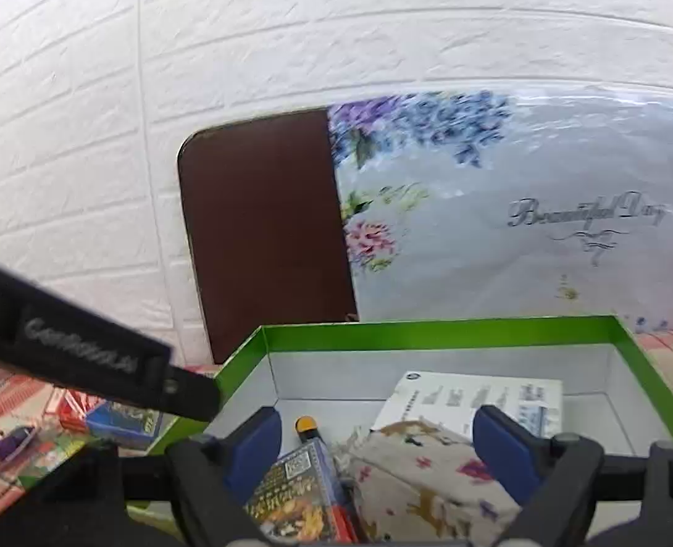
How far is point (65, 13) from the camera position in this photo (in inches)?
17.21

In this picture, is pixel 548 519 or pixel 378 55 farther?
pixel 378 55

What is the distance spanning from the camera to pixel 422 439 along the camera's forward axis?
208 mm

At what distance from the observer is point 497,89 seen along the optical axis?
390 mm

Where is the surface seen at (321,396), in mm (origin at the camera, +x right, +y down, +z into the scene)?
(-13, 99, 363)

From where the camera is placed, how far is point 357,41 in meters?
0.409

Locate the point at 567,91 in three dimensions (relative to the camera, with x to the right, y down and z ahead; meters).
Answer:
(0.216, -0.181, 0.378)

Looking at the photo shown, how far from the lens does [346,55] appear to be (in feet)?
1.359

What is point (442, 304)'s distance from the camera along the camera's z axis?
43.3 centimetres

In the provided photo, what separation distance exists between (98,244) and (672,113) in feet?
2.132

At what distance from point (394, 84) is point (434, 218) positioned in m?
0.137

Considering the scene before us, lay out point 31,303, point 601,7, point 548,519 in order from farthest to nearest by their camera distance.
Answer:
1. point 601,7
2. point 31,303
3. point 548,519

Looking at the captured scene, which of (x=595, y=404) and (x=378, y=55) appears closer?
(x=595, y=404)

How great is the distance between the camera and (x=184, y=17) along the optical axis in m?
0.424

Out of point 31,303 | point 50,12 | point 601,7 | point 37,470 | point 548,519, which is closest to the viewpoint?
point 548,519

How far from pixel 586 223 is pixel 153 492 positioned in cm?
42.7

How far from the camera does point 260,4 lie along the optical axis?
1.350ft

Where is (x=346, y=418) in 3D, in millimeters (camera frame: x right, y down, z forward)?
(6, 108, 334)

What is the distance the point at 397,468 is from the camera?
192mm

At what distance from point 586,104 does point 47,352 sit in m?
0.449

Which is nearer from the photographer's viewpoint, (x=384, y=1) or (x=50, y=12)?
(x=384, y=1)

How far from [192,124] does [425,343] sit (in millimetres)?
325

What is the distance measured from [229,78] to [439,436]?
15.49 inches
